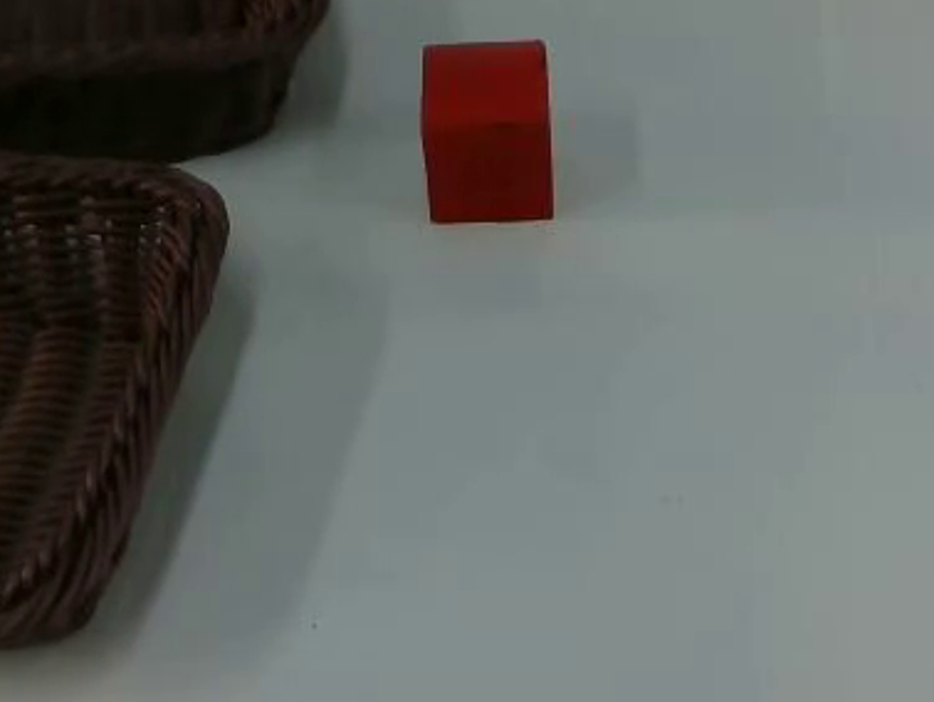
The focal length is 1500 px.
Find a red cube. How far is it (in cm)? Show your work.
Pixel: (488, 132)
Edges: (484, 44), (489, 221)
Span in pixels = sqrt((489 - 484)^2 + (221 - 44)^2) = 177 px
True span ≈ 6.7 cm
Depth = focal length * true span / span in pixels = 1500 * 6.7 / 177 = 56.8 cm
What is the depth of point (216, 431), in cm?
53.0
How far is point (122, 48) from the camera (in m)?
0.560
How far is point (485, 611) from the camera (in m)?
0.474
